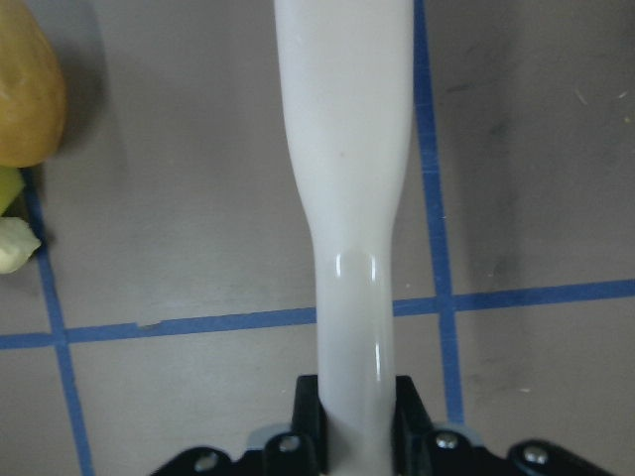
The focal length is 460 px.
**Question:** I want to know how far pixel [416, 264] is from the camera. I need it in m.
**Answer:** 0.266 metres.

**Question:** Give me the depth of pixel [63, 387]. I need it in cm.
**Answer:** 30.2 centimetres.

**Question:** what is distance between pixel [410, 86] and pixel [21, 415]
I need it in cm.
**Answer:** 32.7 centimetres.

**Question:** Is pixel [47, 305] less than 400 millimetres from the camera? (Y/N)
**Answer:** Y.

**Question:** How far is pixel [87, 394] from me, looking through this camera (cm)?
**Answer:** 30.1 centimetres.

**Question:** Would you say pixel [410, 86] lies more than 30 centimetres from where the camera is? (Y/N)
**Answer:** N.

